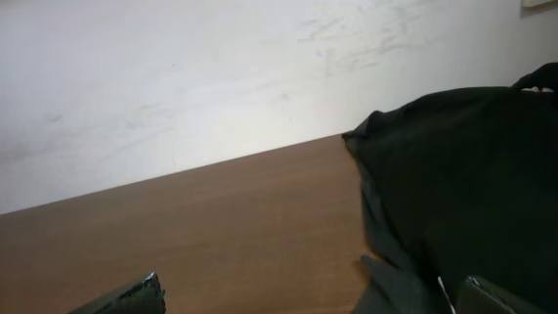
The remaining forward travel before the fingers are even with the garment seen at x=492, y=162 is 28.9 centimetres.
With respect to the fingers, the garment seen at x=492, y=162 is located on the right.
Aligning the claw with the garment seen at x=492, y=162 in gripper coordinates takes 22.2 centimetres to the right and 7.7 centimetres down.
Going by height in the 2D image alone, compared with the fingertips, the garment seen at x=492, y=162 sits higher.
